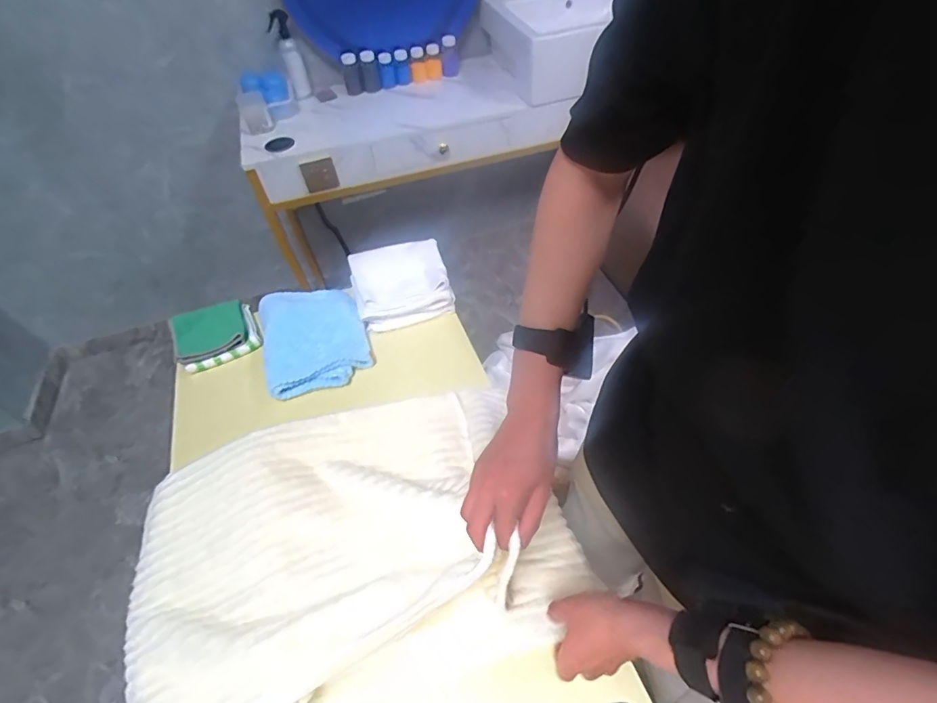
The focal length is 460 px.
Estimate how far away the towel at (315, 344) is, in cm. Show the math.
Opposite edges: (262, 346), (371, 346)
Real span ≈ 19.4 cm
Span in pixels = 371 − 262 = 109 px
Depth = focal length × real span ÷ span in pixels = 460 × 19.4 ÷ 109 = 81.9 cm
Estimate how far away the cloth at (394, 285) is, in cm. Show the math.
Opposite edges: (354, 297), (447, 272)
Real span ≈ 18.4 cm
Span in pixels = √((447 − 354)² + (297 − 272)²) = 96 px
Depth = focal length × real span ÷ span in pixels = 460 × 18.4 ÷ 96 = 88.2 cm
